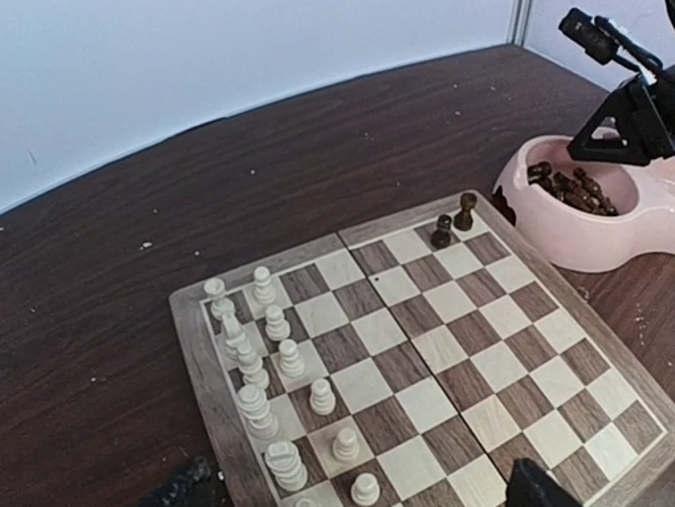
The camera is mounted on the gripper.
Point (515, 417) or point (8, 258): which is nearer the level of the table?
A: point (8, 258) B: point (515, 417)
A: point (8, 258)

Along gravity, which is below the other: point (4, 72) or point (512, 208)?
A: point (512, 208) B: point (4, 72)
A: point (512, 208)

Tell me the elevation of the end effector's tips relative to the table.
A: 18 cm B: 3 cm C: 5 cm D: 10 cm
A: 18 cm

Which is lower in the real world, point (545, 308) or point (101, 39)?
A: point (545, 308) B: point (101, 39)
A: point (545, 308)

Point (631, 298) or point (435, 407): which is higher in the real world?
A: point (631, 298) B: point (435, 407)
B: point (435, 407)

